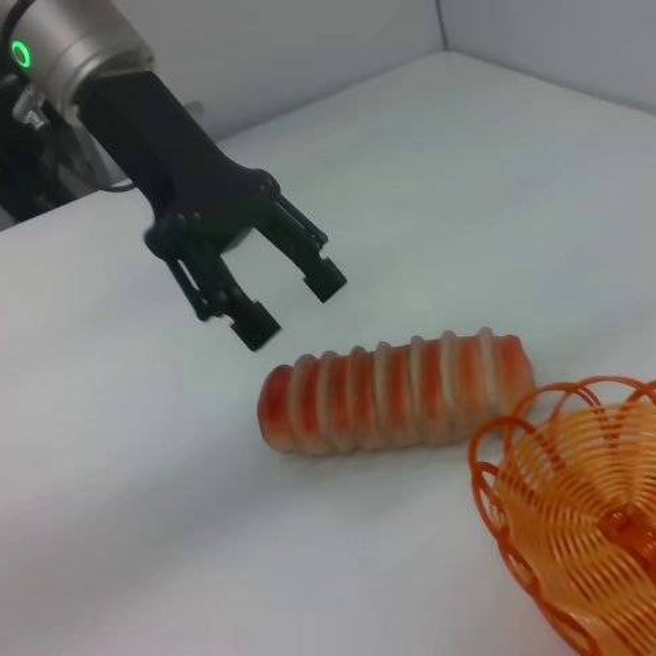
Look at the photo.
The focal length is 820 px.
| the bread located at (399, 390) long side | 15.7 cm |
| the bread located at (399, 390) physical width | 6.0 cm |
